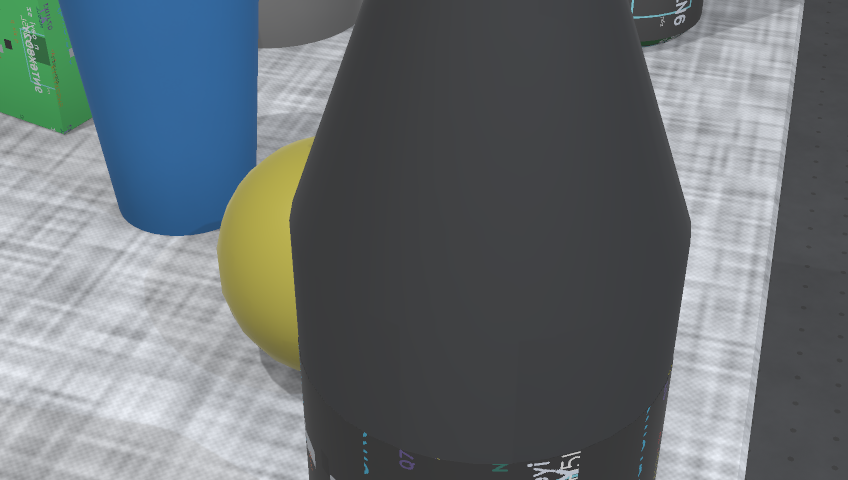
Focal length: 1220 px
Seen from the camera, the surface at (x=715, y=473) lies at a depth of 32.8 cm.
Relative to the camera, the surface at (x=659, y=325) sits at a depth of 17.3 cm.
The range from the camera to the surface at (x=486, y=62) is 15.0 cm.
